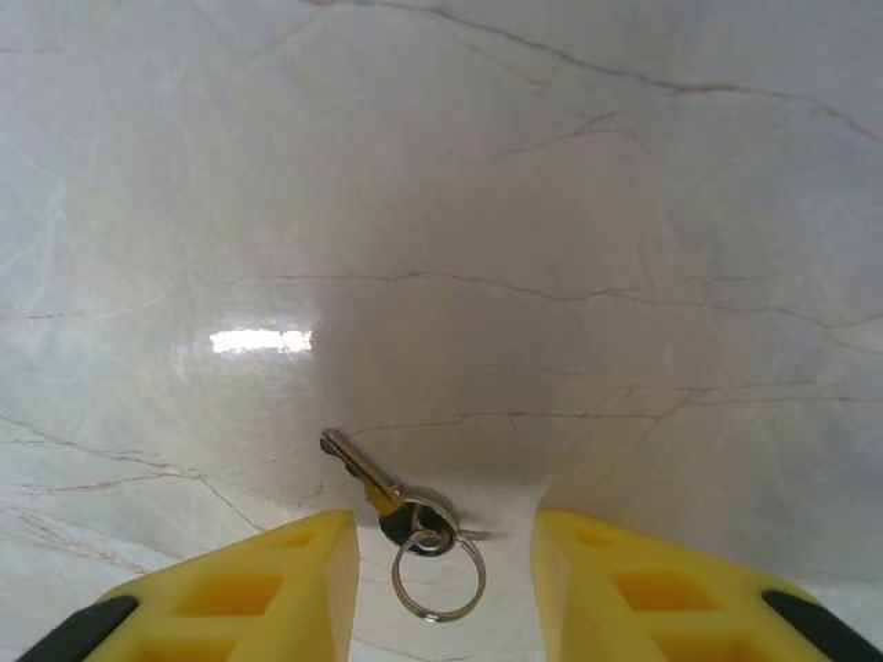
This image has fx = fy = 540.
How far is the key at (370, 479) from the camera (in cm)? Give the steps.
True size ~ 1.8 cm
Edges: (327, 431), (398, 510)
Apparent size = sqrt((398 - 327)**2 + (510 - 431)**2) = 106 px
Depth = focal length * true size / apparent size = 540 * 1.8 / 106 = 9.2 cm
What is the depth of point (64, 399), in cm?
9.7
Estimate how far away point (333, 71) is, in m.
0.063
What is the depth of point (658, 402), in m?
0.075
